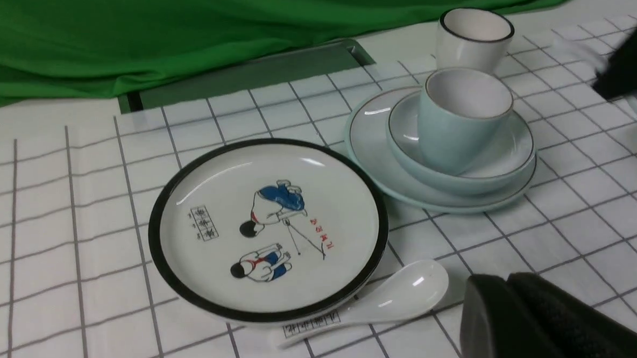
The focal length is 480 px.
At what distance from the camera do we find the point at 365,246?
1.243ft

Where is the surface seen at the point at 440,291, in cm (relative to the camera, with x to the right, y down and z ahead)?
(8.6, 7.9, 34.1)

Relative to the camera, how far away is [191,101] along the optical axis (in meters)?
0.524

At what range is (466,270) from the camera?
1.264 feet

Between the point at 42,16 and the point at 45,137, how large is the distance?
12.2 cm

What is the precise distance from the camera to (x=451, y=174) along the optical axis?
39.1 cm

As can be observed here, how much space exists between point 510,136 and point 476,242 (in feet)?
0.342

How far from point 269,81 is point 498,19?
10.07 inches

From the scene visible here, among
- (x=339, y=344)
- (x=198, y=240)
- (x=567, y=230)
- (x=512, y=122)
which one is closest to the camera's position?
(x=339, y=344)

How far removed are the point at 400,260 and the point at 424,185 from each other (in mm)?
75

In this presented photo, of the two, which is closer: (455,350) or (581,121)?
(455,350)

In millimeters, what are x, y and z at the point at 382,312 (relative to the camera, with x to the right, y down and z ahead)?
(46, 95, 346)

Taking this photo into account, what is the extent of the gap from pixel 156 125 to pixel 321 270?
24.2cm

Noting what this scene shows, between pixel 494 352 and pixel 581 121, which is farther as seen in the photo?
pixel 581 121

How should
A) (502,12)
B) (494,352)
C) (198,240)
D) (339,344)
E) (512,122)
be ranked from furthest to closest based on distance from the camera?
(502,12) > (512,122) > (198,240) > (339,344) > (494,352)

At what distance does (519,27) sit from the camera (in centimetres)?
67.5

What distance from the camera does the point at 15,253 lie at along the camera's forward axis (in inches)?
14.96

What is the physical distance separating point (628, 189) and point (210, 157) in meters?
0.388

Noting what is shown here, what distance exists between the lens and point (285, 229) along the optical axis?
0.399 metres

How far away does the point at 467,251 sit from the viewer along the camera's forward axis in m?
0.398

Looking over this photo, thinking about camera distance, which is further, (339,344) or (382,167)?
(382,167)

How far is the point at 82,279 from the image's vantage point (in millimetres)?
366

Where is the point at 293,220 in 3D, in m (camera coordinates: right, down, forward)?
(-0.021, 0.035, 0.406)
